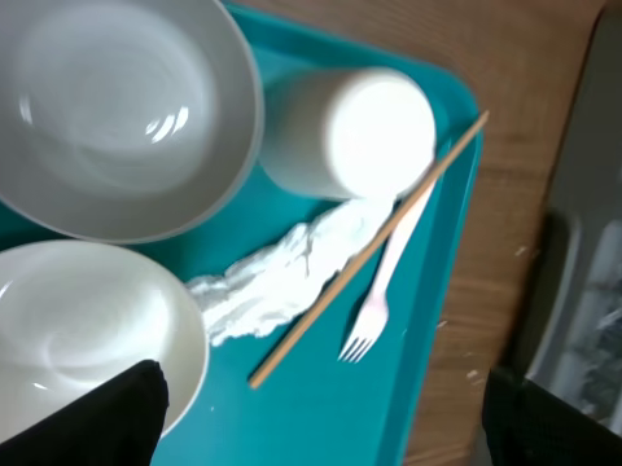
**To place the bowl at (96, 92) at the teal tray at (327, 414), would a person move it down or up in the picture?**
down

**To get to the teal tray at (327, 414), which way along the depth axis does the bowl at (96, 92) move, closer to the camera or farther from it?**
farther

**Which way do we move the bowl at (96, 92) to line it up with the gripper, right or left in the photo?**
right

**Direction check: does moving the teal tray at (327, 414) to the bowl at (96, 92) mean going left or right in the image?**
left

